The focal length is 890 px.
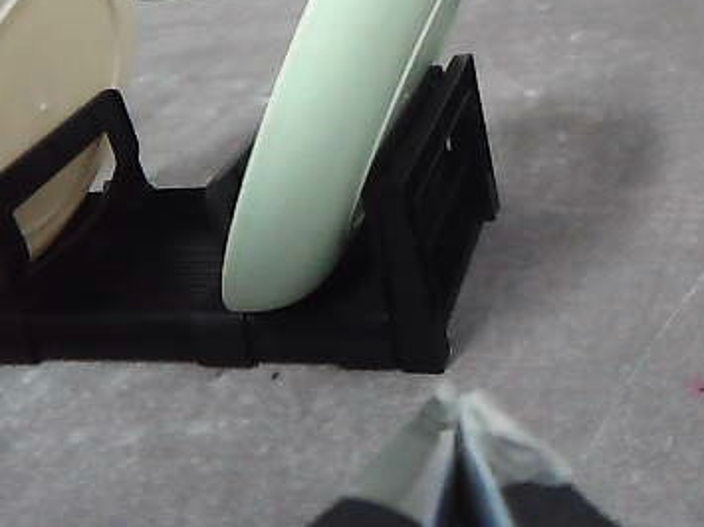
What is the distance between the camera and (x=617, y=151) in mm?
432

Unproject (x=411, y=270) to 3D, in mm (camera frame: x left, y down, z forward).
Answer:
(-20, 2, 308)

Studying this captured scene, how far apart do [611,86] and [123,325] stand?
296 millimetres

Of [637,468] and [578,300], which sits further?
[578,300]

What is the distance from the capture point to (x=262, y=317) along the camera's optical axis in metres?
0.347

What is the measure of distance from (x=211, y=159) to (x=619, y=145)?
239mm

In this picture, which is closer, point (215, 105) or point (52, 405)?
point (52, 405)

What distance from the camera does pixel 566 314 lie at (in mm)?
339

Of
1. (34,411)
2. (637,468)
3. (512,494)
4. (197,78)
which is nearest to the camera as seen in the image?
(512,494)

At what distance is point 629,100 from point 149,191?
25.9 cm

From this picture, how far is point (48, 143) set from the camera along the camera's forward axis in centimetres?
39.7

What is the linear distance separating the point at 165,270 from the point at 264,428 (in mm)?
130

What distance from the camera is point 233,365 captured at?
36.2 cm

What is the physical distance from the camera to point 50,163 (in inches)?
15.68

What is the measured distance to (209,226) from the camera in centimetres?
45.7

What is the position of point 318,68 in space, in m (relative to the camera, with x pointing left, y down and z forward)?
(0.009, -0.053, 0.242)

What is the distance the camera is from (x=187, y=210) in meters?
0.462

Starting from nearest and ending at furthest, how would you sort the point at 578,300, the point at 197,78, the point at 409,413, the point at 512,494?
the point at 512,494 → the point at 409,413 → the point at 578,300 → the point at 197,78

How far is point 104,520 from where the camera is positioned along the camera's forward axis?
31.1cm

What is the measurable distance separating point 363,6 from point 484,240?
0.560 feet

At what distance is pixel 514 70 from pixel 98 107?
0.823ft

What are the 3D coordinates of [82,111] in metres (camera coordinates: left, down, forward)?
(0.120, -0.068, 0.418)

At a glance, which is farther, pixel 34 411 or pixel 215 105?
pixel 215 105
